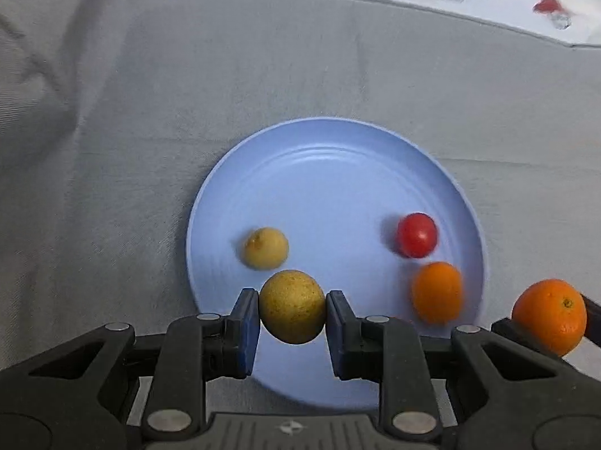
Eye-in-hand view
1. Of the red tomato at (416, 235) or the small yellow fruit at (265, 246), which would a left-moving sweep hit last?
The small yellow fruit
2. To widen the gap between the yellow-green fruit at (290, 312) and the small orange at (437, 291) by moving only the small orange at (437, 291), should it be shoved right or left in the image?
Right
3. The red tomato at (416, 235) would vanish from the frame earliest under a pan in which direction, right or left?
Left
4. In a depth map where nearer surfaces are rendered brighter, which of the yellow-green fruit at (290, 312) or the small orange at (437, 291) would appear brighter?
The yellow-green fruit
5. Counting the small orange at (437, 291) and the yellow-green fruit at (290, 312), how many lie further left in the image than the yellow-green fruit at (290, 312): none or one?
None
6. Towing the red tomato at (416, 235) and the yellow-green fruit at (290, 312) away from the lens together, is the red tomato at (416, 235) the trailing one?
No
